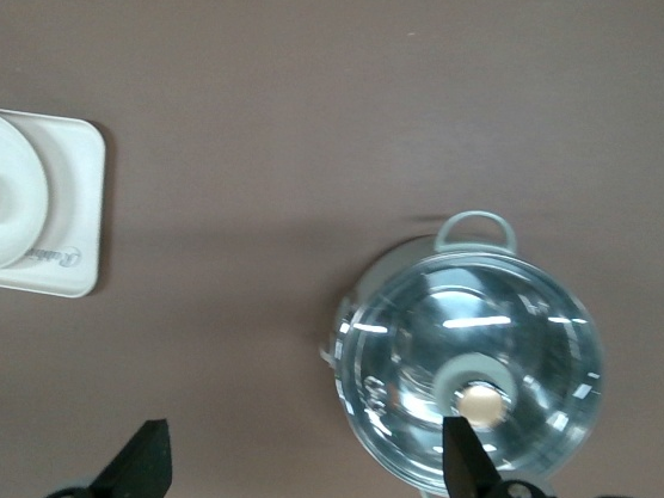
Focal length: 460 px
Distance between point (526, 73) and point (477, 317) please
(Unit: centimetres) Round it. Close to 28 centimetres.
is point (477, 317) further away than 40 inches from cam No.
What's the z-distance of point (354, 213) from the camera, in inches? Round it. Somewhere near 22 inches.
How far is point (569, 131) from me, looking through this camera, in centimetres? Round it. Approximately 51 centimetres.
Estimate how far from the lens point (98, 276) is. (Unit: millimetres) Roughly 589 millimetres from the viewpoint.
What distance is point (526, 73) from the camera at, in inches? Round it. Estimated at 20 inches.
